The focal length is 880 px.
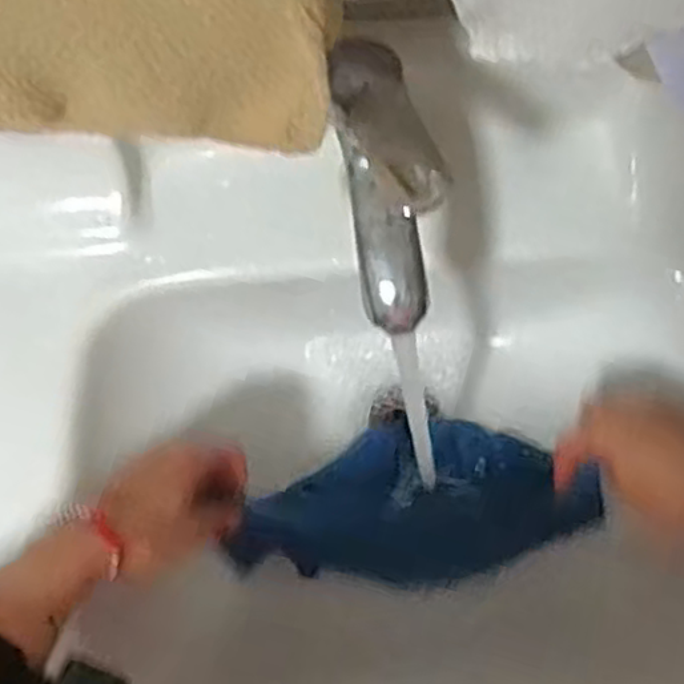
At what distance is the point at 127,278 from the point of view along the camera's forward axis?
24.55 inches

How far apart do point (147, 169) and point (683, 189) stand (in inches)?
14.35

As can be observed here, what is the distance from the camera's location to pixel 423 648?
0.648 meters

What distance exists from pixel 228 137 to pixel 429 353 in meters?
0.295

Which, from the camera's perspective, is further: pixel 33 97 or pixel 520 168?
pixel 520 168

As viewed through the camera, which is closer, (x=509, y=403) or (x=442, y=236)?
(x=442, y=236)

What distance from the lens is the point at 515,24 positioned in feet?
1.126

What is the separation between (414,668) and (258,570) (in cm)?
13.2

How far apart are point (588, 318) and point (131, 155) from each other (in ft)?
1.144

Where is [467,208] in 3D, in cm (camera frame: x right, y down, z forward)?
(8.7, -9.2, 58.9)

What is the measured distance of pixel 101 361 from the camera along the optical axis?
0.623m

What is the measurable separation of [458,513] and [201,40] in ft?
1.412

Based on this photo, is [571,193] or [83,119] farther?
[571,193]

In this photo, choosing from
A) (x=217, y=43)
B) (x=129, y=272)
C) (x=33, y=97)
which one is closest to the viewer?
(x=217, y=43)

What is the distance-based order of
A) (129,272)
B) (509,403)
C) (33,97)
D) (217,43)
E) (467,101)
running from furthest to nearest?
(509,403)
(129,272)
(467,101)
(33,97)
(217,43)

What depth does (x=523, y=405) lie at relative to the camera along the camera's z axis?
2.245 ft

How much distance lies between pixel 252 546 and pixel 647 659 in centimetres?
28.6

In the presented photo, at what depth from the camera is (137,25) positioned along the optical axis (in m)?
0.332

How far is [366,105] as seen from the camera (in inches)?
16.66

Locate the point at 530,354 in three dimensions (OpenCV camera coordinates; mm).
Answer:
(149, 9, 679)

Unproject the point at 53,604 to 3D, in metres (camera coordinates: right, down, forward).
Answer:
(-0.144, 0.132, 0.474)

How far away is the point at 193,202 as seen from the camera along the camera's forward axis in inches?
24.55

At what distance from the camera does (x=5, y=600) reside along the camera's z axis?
45.6 cm
